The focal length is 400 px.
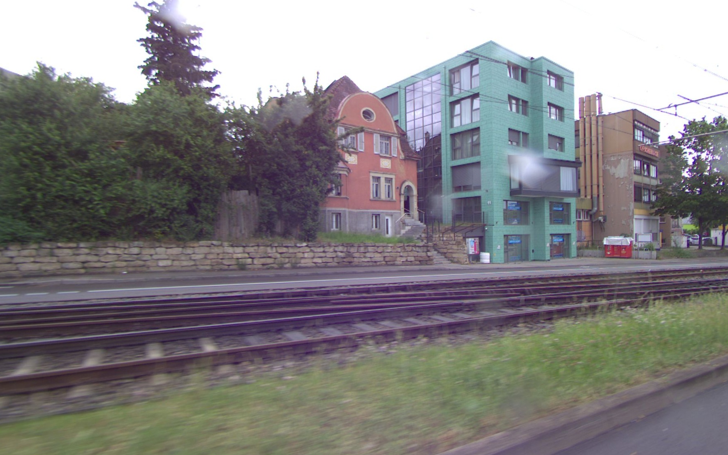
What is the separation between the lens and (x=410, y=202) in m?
34.1

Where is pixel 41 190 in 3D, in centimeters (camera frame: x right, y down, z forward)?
(-1269, -137, 1607)

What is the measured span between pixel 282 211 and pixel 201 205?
159 inches

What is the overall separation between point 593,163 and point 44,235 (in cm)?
5293

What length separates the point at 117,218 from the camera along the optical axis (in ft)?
58.5

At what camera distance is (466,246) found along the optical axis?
26989mm

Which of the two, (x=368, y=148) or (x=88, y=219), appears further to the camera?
(x=368, y=148)

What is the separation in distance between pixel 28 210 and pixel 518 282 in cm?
1829

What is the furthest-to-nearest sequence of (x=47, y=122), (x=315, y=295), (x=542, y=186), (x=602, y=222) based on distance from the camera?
1. (x=602, y=222)
2. (x=542, y=186)
3. (x=47, y=122)
4. (x=315, y=295)

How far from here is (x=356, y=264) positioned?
73.7 feet

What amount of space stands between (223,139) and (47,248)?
8366mm

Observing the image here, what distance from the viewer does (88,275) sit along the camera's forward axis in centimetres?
1565

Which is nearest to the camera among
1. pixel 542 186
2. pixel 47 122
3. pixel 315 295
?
pixel 315 295

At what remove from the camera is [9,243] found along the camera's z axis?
1534cm

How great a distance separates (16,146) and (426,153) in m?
37.2

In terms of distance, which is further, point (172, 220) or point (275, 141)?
point (275, 141)

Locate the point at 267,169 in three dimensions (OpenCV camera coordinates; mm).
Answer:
(-4938, -2852, 20805)

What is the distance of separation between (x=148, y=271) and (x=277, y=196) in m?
6.95

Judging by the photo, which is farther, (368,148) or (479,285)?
(368,148)

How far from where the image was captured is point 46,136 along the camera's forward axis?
15866 mm

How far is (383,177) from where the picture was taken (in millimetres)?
32430

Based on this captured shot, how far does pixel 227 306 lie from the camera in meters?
7.82

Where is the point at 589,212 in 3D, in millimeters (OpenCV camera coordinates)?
(27797, -1814, 49688)
